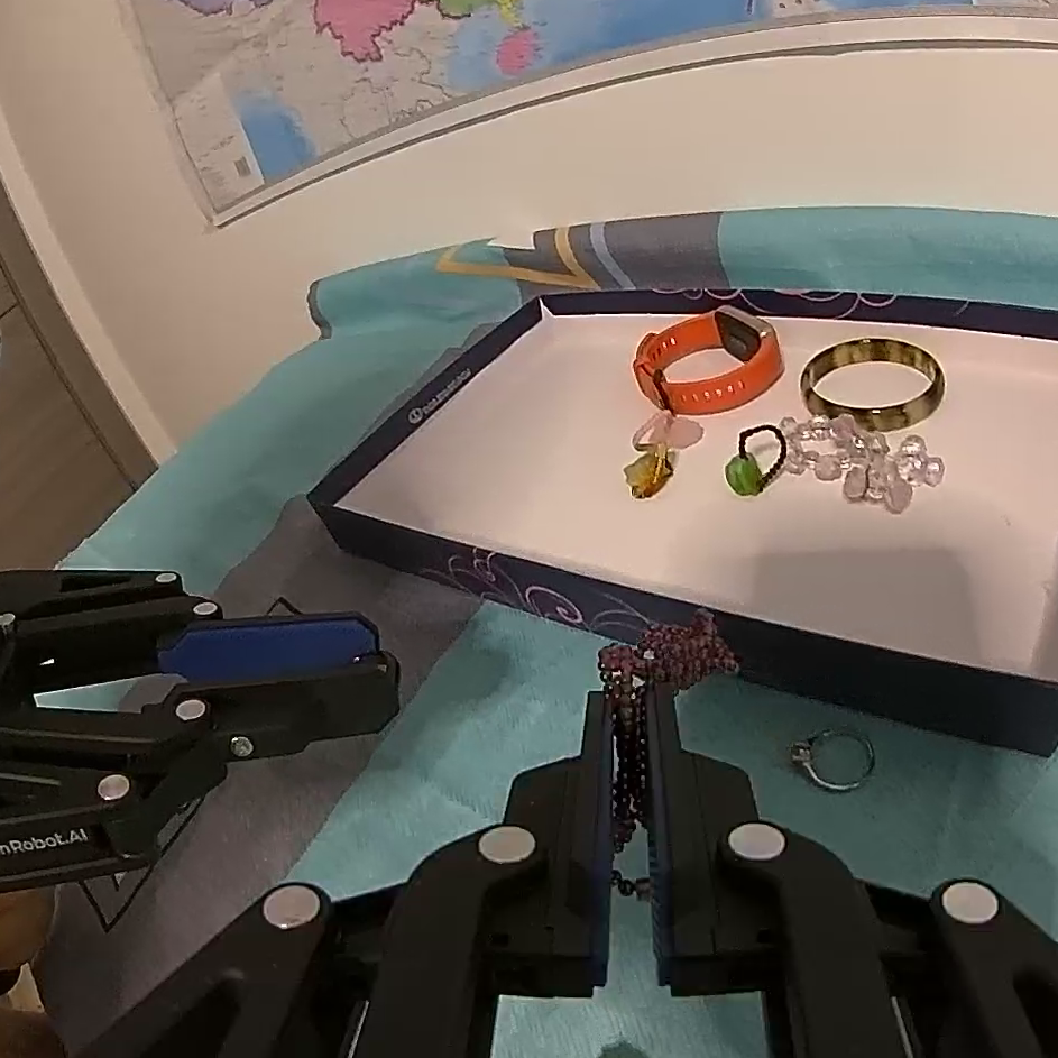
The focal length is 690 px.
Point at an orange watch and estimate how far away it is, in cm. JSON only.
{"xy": [727, 330], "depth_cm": 31.6}
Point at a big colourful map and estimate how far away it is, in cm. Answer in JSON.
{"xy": [328, 10], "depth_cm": 38.4}
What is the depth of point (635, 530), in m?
0.26
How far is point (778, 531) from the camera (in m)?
0.23
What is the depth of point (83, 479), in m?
1.13
